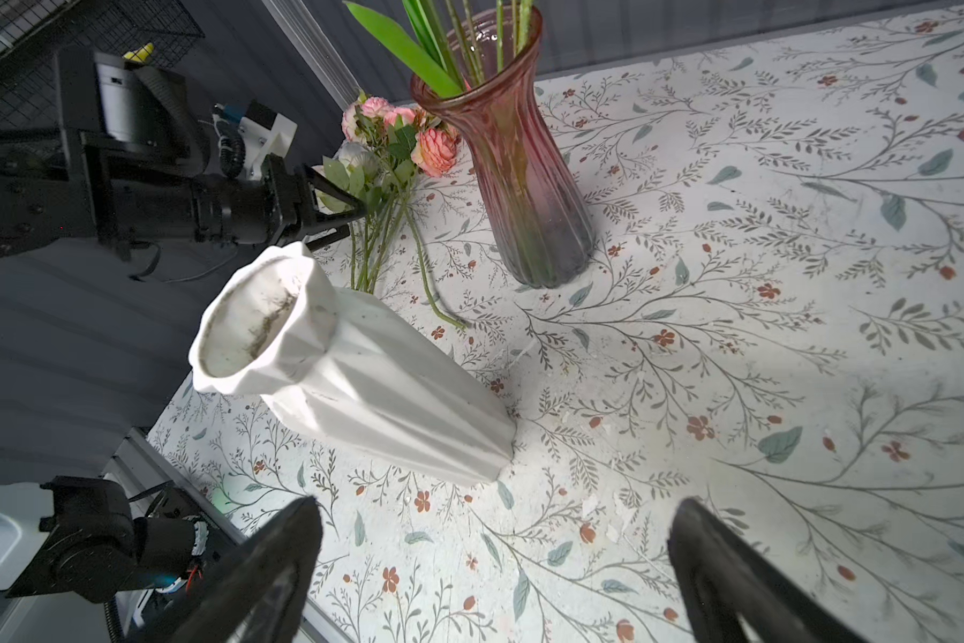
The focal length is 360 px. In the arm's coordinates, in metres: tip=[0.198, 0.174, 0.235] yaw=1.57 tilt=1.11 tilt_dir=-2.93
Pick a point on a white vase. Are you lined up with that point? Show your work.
White vase: pixel (308, 344)
Spot straight below the gripper: (611, 552)
Gap right in the picture ≈ -0.083 m
Gap up in the picture ≈ 0.066 m
Picture right, in the arm's axes = (cos(yaw), sin(yaw)) = (cos(1.57), sin(1.57)) = (0.001, 1.000)
Picture up, in the arm's axes = (-sin(yaw), cos(yaw)) = (-1.000, 0.001)
Move = gap right × picture right + gap up × picture up = -0.083 × (0.001, 1.000) + 0.066 × (-1.000, 0.001) = (-0.066, -0.083) m
Goal = tip + move = (0.198, 0.174) + (-0.066, -0.083) = (0.132, 0.091) m
Distance to move = √((-0.066)² + (-0.083)²) = 0.106 m
Lined up (within 0.02 m)? 0.106 ≥ 0.02, so no
